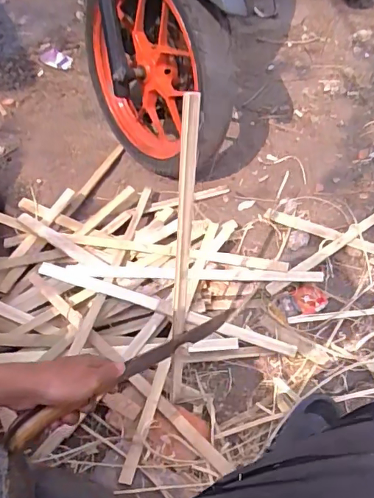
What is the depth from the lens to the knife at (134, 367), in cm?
66.0
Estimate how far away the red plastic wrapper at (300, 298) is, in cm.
94.1
